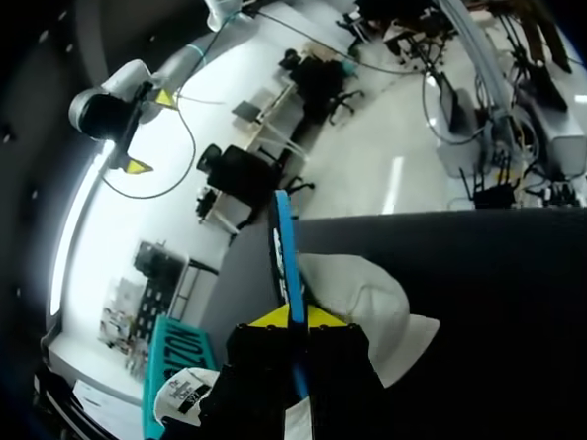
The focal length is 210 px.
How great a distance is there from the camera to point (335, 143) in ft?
7.48

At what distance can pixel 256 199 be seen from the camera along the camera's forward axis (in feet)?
6.74

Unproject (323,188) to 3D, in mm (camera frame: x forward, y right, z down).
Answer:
(1986, 284, -306)

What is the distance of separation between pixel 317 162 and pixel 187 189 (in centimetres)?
178.1

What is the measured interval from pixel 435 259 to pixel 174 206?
9.747ft

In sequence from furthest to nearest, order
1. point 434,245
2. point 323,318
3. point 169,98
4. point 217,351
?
point 217,351, point 169,98, point 434,245, point 323,318

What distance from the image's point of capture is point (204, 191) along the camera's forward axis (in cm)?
242.6

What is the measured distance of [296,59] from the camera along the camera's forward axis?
241.1cm

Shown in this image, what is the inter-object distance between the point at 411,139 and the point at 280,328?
162.6cm

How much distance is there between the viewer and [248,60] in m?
3.09

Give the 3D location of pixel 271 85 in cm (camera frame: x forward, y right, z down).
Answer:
(329.2, -42.3, -250.3)

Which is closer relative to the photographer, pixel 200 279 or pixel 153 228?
pixel 153 228

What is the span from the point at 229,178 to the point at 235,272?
4.569 ft

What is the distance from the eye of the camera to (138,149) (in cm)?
229.8

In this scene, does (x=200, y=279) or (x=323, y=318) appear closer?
(x=323, y=318)

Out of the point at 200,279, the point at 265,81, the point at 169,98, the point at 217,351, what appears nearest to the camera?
the point at 169,98

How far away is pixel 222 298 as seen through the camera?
1.830 feet

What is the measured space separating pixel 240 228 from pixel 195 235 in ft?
2.14

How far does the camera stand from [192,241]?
2635mm

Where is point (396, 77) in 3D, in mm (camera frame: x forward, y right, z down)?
(1900, 1240, -1774)

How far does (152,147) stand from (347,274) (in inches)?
128.98

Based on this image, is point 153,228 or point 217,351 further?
point 153,228

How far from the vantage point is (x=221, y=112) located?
9.535 ft
